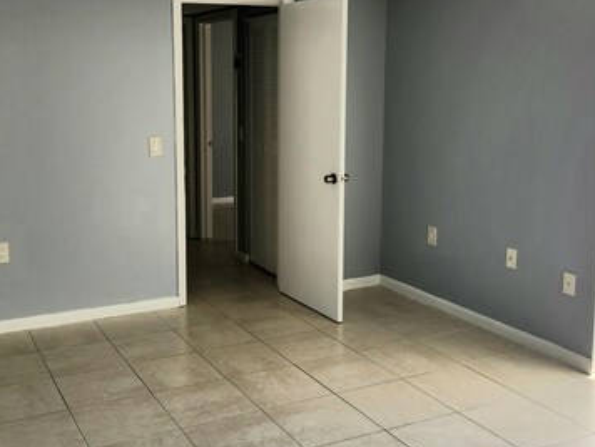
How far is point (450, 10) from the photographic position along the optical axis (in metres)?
4.30

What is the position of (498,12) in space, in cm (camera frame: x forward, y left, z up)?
(396, -109, 115)

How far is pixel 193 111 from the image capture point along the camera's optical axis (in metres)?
6.21

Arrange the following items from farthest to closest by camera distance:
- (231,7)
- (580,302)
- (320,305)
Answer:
(231,7) > (320,305) > (580,302)

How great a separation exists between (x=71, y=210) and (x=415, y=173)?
2.20m

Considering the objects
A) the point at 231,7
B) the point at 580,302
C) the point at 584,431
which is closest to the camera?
the point at 584,431

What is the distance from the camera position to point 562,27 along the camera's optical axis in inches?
142

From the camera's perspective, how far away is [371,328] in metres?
4.24

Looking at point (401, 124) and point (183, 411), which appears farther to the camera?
point (401, 124)

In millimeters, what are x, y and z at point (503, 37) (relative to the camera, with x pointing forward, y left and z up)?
(3949, -1112, 1008)

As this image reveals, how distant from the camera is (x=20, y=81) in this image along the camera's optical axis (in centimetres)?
386

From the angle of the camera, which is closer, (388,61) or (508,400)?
(508,400)

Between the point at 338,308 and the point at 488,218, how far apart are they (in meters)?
1.01

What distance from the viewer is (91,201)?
4.17 metres

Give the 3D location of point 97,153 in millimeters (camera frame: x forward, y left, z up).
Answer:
(4140, 1183, 416)

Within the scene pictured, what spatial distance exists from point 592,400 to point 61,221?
2908mm

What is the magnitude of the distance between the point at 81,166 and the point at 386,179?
6.83 ft

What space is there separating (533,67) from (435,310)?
63.9 inches

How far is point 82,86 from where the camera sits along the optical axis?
4035mm

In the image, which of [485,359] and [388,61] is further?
[388,61]

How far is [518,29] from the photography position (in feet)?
12.6

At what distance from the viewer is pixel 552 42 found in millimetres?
3678

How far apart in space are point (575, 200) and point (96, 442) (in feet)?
8.31
